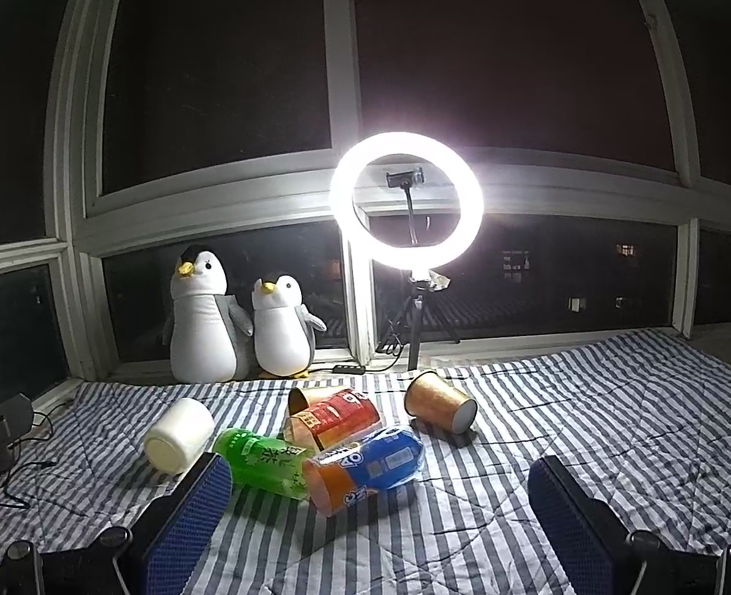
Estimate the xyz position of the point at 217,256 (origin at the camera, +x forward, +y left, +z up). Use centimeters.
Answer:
(83.5, 33.6, 9.9)

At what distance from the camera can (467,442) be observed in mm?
474

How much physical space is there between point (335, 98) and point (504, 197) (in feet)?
1.37

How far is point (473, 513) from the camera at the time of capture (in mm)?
338

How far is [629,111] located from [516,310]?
64.3 centimetres

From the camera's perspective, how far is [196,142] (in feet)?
2.56

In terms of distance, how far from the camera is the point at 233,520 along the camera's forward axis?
34.6cm

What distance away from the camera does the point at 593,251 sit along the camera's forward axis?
2.754 ft

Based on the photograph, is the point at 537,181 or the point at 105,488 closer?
the point at 105,488

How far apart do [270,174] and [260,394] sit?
1.461ft

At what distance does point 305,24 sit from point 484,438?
917 mm

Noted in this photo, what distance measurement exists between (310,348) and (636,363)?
0.67m

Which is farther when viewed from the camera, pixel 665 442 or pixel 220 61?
pixel 220 61

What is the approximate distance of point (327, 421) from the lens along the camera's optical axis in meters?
0.42

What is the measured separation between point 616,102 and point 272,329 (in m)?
1.01

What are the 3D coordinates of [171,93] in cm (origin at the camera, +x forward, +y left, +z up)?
(75.5, 46.5, 50.8)

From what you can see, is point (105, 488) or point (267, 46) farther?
point (267, 46)

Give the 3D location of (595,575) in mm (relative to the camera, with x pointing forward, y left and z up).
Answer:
(57, -51, -59)

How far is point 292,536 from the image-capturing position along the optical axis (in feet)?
1.06

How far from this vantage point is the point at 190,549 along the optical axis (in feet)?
0.25

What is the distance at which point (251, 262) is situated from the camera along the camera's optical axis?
33.50 inches

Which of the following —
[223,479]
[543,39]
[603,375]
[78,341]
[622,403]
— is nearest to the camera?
[223,479]

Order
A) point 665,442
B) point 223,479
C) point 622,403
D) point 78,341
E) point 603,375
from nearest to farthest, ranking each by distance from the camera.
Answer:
1. point 223,479
2. point 665,442
3. point 622,403
4. point 603,375
5. point 78,341
